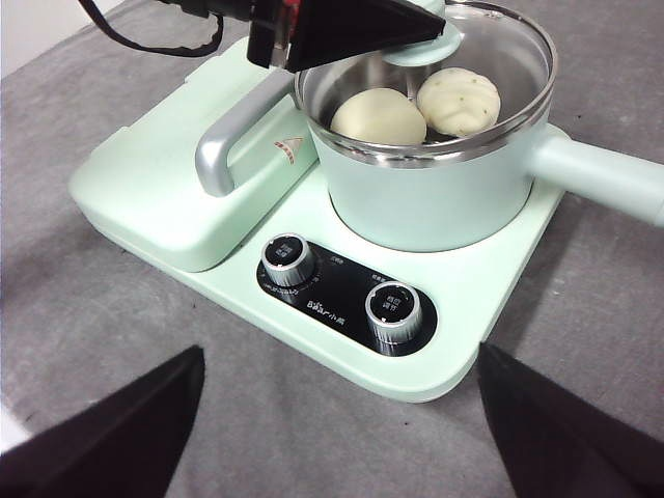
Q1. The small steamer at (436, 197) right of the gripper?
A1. Yes.

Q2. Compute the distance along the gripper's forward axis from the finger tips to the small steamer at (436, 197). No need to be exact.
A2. 0.16 m.

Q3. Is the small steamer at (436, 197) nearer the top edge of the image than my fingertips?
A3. Yes.

